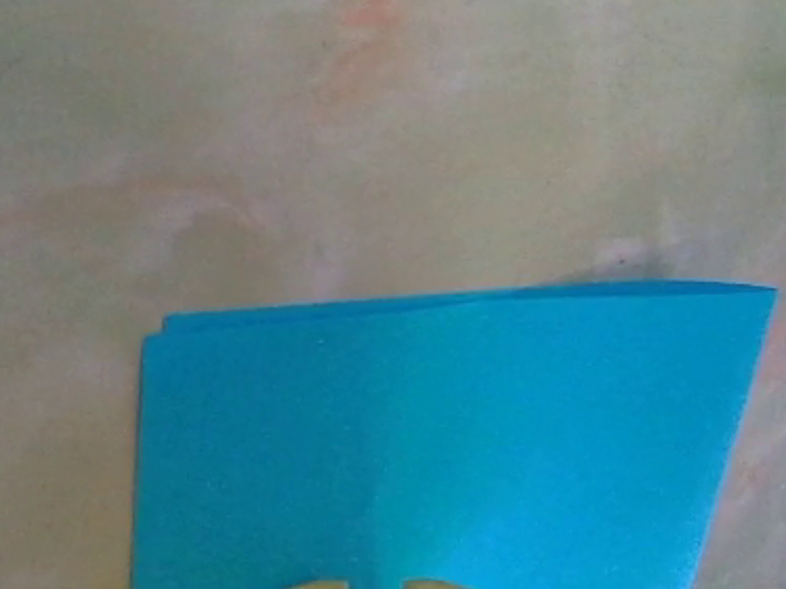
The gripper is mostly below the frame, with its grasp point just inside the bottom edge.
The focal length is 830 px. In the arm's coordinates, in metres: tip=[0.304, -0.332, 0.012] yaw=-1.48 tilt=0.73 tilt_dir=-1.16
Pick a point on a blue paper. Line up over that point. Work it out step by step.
Blue paper: pixel (522, 447)
Going straight down, the gripper lands at: (371, 569)
Offset right in the picture ≈ 0.022 m
Offset up in the picture ≈ 0.009 m
Picture right, in the arm's axes = (cos(yaw), sin(yaw)) = (cos(-1.48), sin(-1.48)) = (0.091, -0.996)
Picture up, in the arm's axes = (-sin(yaw), cos(yaw)) = (0.996, 0.091)
Move = offset right × picture right + offset up × picture up = 0.022 × (0.091, -0.996) + 0.009 × (0.996, 0.091) = (0.011, -0.021) m
New position = tip + move = (0.304, -0.332) + (0.011, -0.021) = (0.315, -0.353) m
Length of the move = √(0.011² + (-0.021)²) = 0.024 m
Already lined up (within 0.02 m)? 0.024 ≥ 0.02, so no
